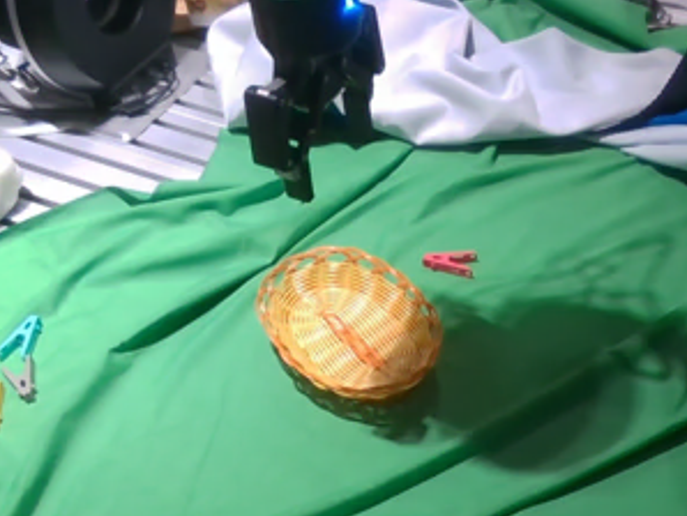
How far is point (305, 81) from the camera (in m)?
0.75
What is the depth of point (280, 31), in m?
0.71
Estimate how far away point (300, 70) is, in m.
0.74
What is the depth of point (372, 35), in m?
0.81
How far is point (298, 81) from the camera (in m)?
0.74
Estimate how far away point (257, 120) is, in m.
0.74
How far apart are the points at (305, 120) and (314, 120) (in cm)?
0.7
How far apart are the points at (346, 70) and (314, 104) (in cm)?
4.2
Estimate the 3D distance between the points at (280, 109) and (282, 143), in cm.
2.6
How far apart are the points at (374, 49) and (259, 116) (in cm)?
13.1
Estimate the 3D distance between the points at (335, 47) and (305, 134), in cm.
6.9
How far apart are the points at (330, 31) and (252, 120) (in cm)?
8.3
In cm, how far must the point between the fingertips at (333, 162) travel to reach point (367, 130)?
4.4
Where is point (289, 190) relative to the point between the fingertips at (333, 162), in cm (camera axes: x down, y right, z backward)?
2.9, -2.8, 4.0
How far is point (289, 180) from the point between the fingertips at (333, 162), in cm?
6.0
